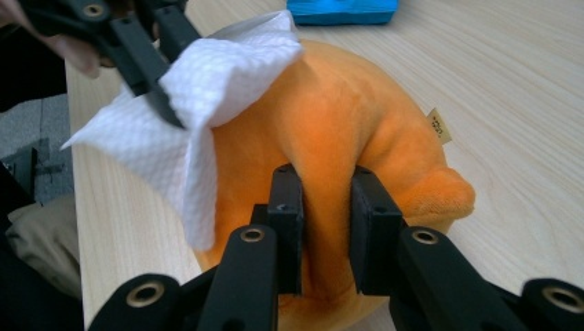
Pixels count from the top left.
Check whether the distance from the camera to the wipe at [199, 88] exceeds 40 millimeters. True or false?
True.
What's the z-distance of the toy at [324, 138] from the camera? (Unit: mm) Use a full sentence.
The range from the camera to the toy at [324, 138] is 89 millimeters.
Give me the direct distance from the wipe at [199, 88] to the toy at [324, 138]. (Unit: mm) Use a full sentence.
The direct distance between the wipe at [199, 88] and the toy at [324, 138] works out to 41 millimeters.
Pixel [489, 182] is how far from the camera? (Unit: mm) Use a full sentence.
The distance between the lens and pixel [489, 182] is 191 millimeters.
depth of pixel [508, 177]
(Unit: mm) Use a full sentence.
Pixel [508, 177] appears at a camera distance of 192 millimeters.
What's the depth to pixel [354, 86]? (Unit: mm) Use a full sentence.
Pixel [354, 86] is at a depth of 97 millimeters.
